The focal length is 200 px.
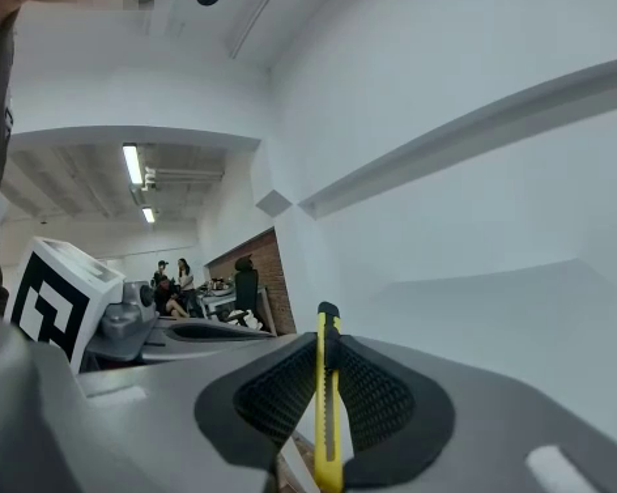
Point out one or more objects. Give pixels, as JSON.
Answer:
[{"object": "utility knife", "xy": [327, 437]}]

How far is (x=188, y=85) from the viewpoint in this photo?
4.160 ft

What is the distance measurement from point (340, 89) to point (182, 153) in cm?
325.3

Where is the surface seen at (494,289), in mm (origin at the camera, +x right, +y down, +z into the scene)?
(700, 175, 548)

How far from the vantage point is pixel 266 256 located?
104.69 inches

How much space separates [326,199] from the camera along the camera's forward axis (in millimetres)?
1555

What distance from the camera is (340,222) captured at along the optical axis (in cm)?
146.7

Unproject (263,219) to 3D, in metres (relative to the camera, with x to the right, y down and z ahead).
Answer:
(-0.538, -0.322, 2.325)

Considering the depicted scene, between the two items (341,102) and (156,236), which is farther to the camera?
(156,236)

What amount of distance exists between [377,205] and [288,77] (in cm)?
151.0

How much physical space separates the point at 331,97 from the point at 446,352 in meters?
1.809

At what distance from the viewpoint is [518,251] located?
0.588m

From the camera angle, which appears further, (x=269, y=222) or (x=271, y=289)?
(x=271, y=289)

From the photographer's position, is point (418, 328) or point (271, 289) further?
point (271, 289)

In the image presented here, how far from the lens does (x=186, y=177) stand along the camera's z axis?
3.234 meters

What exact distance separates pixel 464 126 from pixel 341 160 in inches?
28.79

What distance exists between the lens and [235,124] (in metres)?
1.506

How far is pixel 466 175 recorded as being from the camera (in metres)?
0.736
